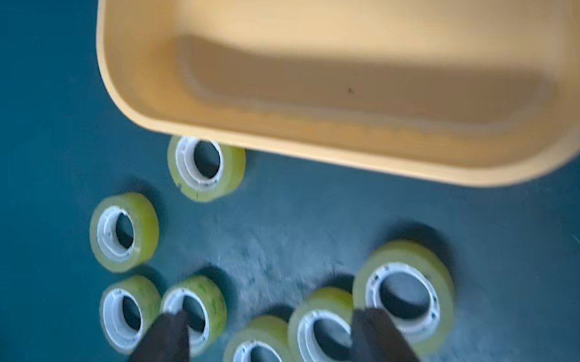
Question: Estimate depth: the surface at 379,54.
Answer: 237 mm

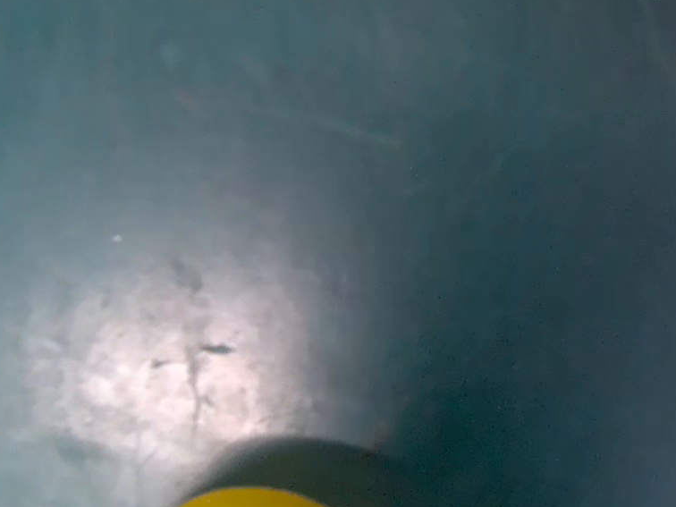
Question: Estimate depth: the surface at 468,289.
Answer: 81 mm

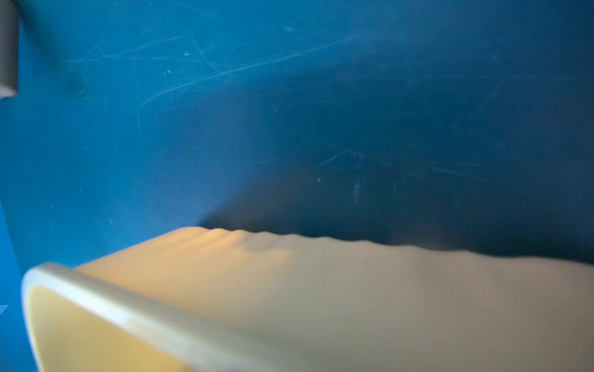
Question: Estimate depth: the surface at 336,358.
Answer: 50 mm

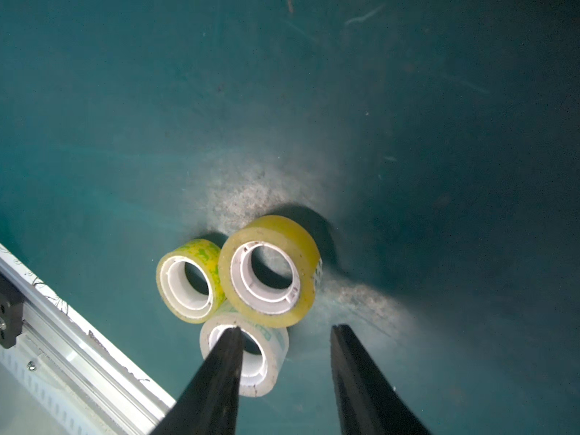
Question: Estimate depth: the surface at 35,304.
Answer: 216 mm

